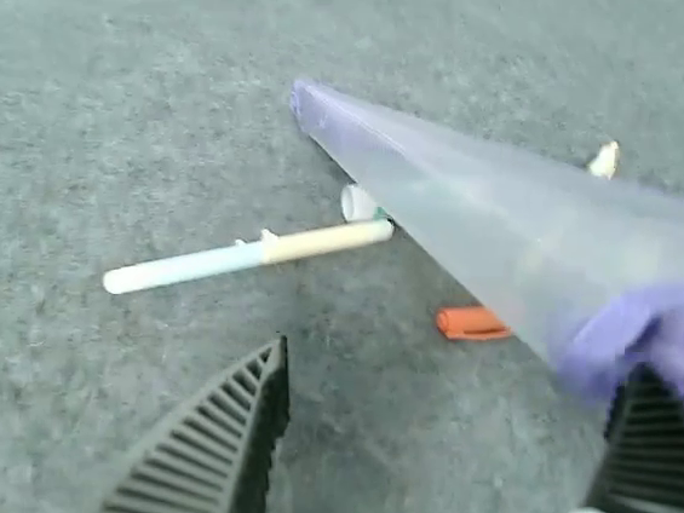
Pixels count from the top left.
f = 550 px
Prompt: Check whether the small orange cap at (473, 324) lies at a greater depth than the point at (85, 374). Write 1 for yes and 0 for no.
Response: 1

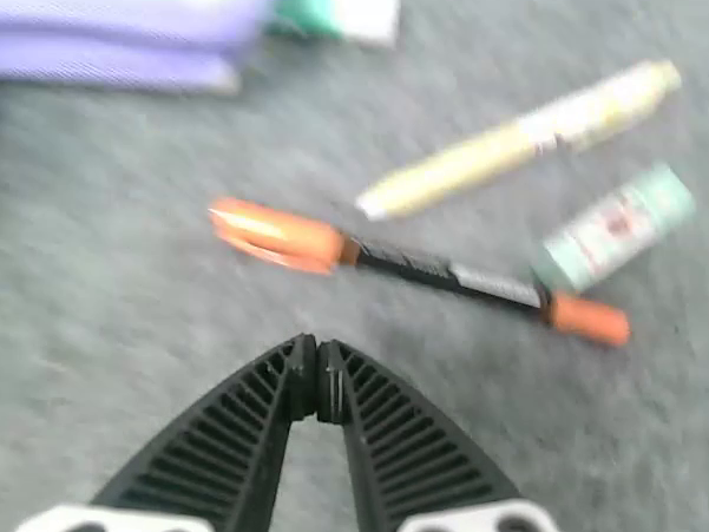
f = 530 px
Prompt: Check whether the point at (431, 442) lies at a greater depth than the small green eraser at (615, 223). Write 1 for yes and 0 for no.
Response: 0

